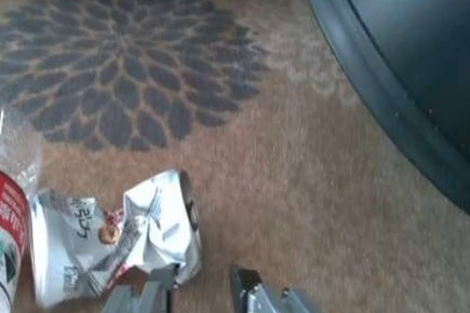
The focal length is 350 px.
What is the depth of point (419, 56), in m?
0.16
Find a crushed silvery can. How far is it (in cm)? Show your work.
Location: (86, 246)
Edge pixels: (31, 251), (197, 224)
Size in pixels = sqrt((197 - 31)^2 + (251 - 224)^2) = 168 px
Actual size ≈ 10.2 cm
Distance = focal length * actual size / size in pixels = 350 * 10.2 / 168 = 21.2 cm
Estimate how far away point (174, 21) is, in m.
0.52
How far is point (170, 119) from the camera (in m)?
0.37
